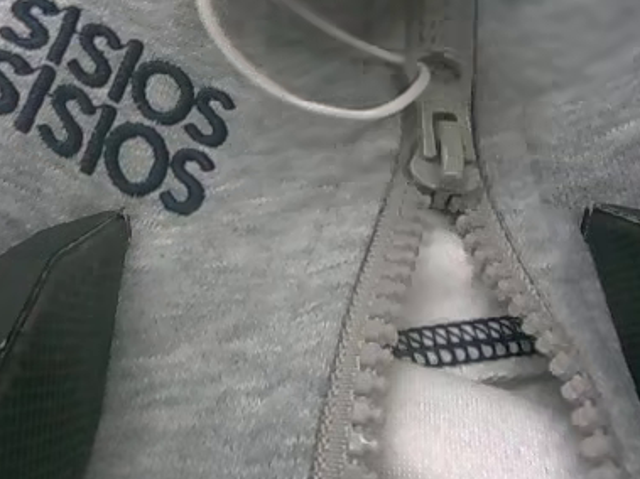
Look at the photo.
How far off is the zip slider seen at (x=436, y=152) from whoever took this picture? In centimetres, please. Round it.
Around 11 centimetres
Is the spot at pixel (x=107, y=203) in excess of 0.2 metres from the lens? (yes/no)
No
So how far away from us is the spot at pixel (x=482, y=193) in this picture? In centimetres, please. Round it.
Around 11 centimetres
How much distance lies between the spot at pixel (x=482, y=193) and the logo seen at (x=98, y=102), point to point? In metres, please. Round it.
Around 0.07 metres
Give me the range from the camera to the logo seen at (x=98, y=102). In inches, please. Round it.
Around 4 inches
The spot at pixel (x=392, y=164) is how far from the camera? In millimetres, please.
Around 116 millimetres
